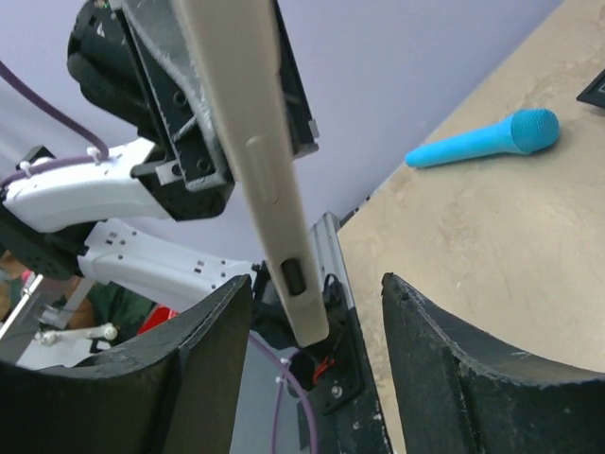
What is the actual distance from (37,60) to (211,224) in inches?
15.22

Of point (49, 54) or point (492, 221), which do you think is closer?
point (492, 221)

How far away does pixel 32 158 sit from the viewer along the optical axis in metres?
0.43

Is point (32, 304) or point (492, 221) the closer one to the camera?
point (492, 221)

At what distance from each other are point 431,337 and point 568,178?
40.2cm

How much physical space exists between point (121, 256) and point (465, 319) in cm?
38.0

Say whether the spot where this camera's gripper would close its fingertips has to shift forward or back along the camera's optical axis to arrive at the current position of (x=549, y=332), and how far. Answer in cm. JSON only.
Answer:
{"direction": "forward", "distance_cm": 18.6}

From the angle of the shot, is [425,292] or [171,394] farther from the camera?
[425,292]

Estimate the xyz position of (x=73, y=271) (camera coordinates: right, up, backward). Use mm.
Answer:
(-258, -51, -469)

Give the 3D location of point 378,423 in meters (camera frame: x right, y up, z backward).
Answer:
(0.081, -0.207, -0.427)

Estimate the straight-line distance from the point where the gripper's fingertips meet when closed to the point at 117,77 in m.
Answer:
0.20

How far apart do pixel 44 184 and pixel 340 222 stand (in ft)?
1.68

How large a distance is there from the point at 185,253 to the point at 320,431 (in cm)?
26.8

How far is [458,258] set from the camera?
0.46m

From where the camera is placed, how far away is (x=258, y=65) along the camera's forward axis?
0.211ft

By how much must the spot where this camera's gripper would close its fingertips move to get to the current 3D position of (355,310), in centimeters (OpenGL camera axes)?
(7.1, -8.8, -42.1)

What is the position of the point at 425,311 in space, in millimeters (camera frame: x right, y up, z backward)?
(31, -21, -101)

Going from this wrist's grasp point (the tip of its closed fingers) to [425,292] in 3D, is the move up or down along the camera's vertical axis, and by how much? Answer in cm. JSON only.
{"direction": "down", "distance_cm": 4.9}

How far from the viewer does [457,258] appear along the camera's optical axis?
0.47 meters

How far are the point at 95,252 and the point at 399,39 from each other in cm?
52.5

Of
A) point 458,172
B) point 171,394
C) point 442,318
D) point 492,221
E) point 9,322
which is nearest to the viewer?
point 171,394

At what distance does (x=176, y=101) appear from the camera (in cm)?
17.8

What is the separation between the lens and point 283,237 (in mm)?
95

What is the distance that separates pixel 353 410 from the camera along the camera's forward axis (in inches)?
18.29

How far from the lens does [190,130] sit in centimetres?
17.7

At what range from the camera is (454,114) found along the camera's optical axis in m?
0.64

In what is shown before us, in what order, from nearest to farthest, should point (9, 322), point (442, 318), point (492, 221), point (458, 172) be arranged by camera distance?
point (442, 318) → point (492, 221) → point (458, 172) → point (9, 322)
